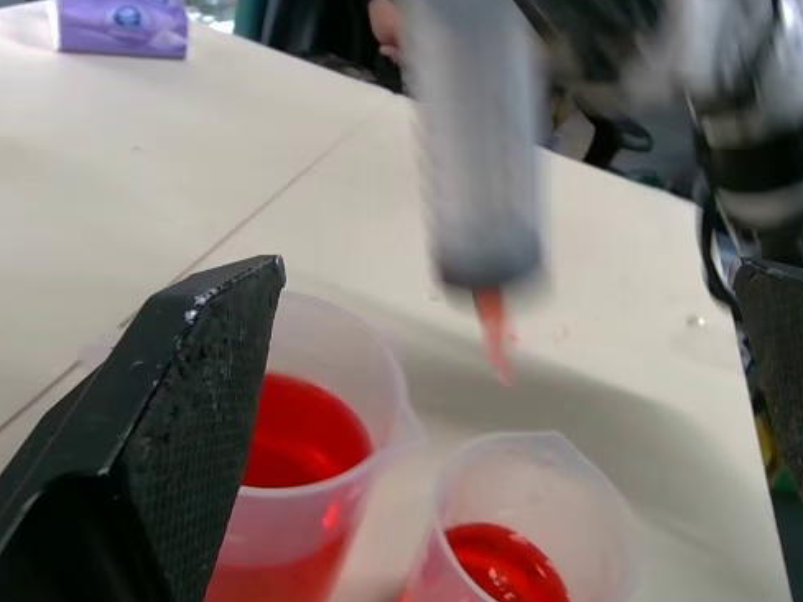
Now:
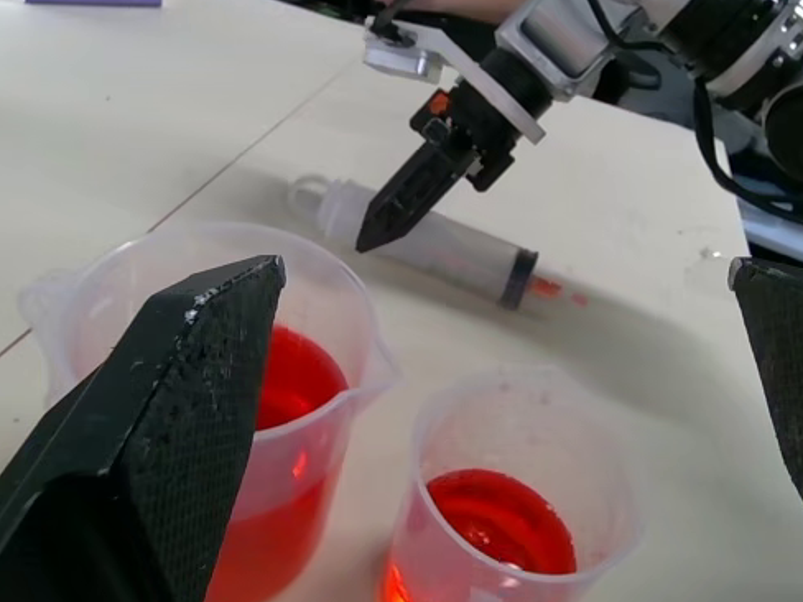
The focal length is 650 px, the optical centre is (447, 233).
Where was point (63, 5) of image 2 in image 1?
[94, 55]
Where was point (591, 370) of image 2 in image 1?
[585, 432]
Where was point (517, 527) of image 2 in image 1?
[519, 580]
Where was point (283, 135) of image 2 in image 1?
[300, 192]
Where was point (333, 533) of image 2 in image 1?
[348, 580]
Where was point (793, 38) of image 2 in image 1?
moved
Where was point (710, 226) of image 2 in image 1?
[695, 294]
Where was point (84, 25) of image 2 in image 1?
[113, 75]
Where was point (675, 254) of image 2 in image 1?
[664, 320]
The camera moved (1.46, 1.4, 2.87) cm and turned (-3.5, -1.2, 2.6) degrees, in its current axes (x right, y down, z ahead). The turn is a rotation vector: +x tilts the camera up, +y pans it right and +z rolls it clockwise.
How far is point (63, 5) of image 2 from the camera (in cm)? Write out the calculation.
In image 1: (94, 55)
Lens distortion: too large to triangulate
Estimated depth ≈ 56.7 cm
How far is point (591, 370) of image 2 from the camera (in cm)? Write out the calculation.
In image 1: (585, 432)
Lens distortion: small
Without the rotation = (585, 432) rotated by (3.5, 1.2, -2.6) degrees = (605, 384)
Shift in x = 605 - 591 = 14 px
Pixels from centre = 605 - 447 = 158 px
Depth = (focal length * move right - pixels from centre * move ahead) / shift = (650 * 1.46 - 158 * 2.87) / 14 = (949 - 453.46) / 14 = 495.54 / 14 = 35.4 cm
